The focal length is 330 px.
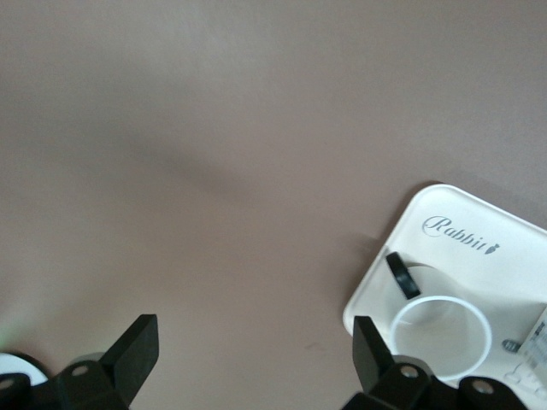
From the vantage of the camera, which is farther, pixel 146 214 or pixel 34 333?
pixel 34 333

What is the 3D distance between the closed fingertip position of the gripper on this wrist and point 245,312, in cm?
29.5

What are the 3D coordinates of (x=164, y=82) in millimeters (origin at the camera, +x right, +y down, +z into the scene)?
(-133, -150, 391)

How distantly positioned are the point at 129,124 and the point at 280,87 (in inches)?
7.65

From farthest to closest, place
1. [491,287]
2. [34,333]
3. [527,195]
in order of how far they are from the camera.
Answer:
[34,333] → [491,287] → [527,195]

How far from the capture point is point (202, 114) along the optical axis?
393mm

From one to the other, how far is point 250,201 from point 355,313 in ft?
0.632

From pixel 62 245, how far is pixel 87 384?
44.8cm

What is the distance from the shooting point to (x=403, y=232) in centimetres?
38.3

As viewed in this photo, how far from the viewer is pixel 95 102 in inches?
16.19

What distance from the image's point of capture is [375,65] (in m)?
0.351

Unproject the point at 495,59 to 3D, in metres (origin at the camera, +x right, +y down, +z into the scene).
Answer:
(0.221, -0.151, 0.332)

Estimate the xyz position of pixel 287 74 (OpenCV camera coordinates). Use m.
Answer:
(0.013, -0.149, 0.367)

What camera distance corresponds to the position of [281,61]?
0.365 metres

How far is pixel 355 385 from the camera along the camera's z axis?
448 millimetres

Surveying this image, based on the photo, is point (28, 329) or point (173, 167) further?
point (28, 329)

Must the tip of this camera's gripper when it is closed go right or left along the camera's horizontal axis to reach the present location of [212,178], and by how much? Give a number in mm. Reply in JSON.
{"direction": "left", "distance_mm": 69}

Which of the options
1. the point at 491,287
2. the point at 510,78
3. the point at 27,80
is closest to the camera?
the point at 510,78

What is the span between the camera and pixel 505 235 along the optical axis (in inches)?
14.47

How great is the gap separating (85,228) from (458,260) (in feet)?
1.585

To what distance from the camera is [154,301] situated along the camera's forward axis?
18.40 inches

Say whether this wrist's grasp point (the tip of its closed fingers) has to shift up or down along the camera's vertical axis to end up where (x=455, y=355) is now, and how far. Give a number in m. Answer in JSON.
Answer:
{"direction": "down", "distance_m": 0.094}

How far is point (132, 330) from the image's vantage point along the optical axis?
133mm

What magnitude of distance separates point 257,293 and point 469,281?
0.258 metres

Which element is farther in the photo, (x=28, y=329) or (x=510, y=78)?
(x=28, y=329)

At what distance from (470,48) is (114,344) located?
0.395m

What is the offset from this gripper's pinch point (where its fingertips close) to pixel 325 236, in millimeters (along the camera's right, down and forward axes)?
(70, -29, 240)
